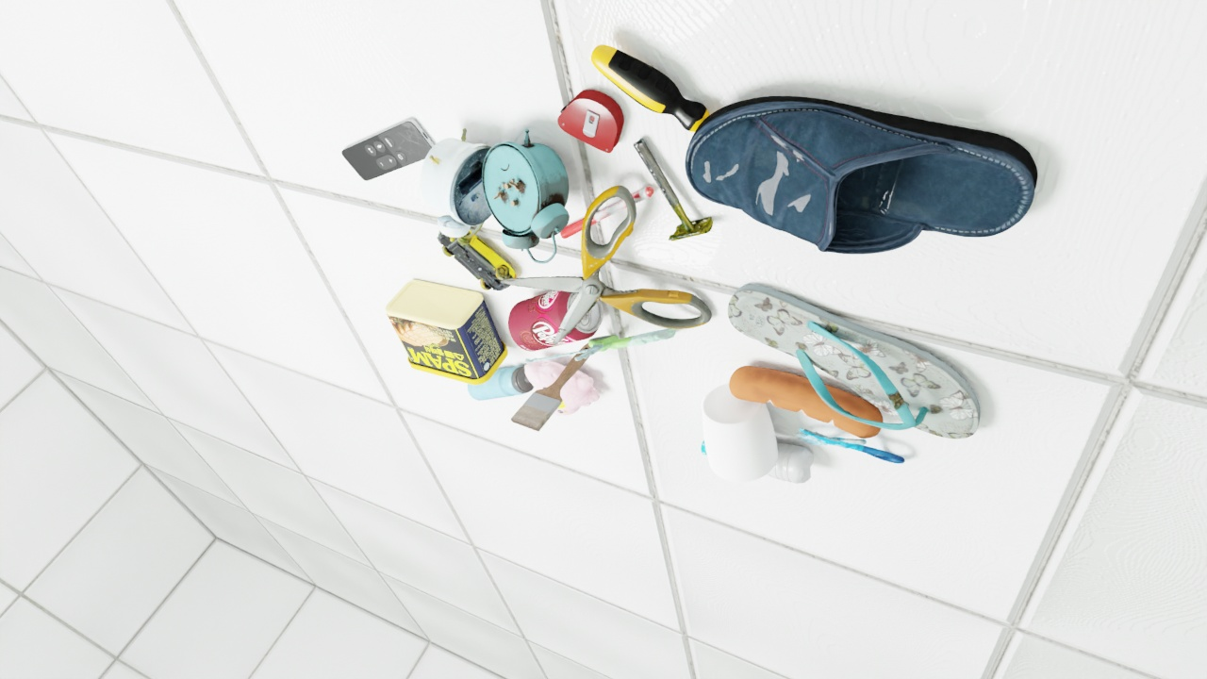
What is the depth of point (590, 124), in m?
0.768
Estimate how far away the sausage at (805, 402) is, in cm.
91.5
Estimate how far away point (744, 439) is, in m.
0.956
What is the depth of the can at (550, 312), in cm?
100.4
